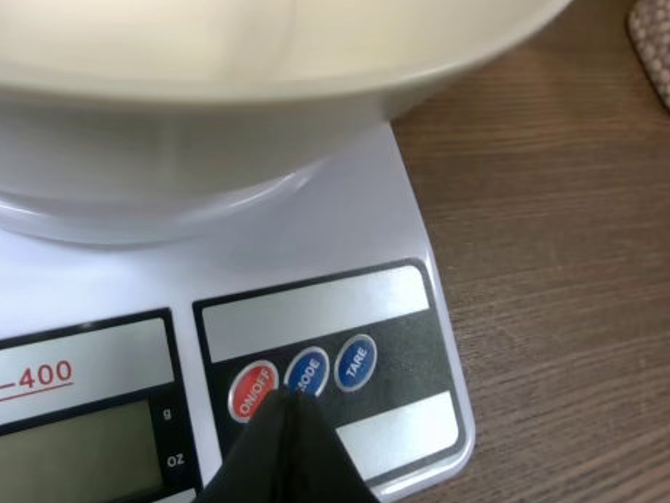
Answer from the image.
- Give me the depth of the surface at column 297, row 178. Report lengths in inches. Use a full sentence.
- The estimated depth of the surface at column 297, row 178 from the camera is 5.0 inches.
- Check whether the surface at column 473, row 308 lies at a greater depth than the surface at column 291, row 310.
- yes
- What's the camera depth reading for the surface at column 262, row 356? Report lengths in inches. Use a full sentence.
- From where the picture was taken, the surface at column 262, row 356 is about 4.6 inches away.
